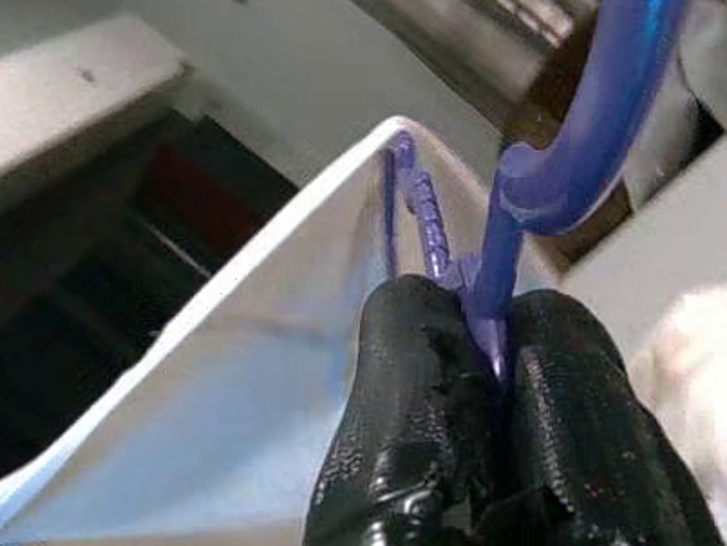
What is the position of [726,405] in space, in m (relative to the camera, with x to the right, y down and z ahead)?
(0.182, 0.067, 0.348)

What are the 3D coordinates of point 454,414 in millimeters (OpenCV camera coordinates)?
(8, 13, 66)

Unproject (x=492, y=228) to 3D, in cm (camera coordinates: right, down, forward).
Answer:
(1.4, -0.5, 7.8)

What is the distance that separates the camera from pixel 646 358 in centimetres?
44.3

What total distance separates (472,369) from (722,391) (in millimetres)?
339

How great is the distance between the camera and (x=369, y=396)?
6.9 cm

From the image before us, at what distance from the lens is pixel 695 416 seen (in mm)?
359

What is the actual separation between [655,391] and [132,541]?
29.3 centimetres

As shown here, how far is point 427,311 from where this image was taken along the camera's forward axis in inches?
3.12

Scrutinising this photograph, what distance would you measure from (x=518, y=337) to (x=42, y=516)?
0.817 ft

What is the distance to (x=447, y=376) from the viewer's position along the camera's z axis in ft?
0.227

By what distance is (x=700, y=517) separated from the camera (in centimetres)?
6.2

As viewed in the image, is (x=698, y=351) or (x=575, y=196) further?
(x=698, y=351)

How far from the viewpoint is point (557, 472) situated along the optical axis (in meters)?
0.061

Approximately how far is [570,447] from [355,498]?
0.019m

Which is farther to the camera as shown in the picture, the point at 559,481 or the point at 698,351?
the point at 698,351

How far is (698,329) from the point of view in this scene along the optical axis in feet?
1.367

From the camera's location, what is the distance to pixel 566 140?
0.201ft
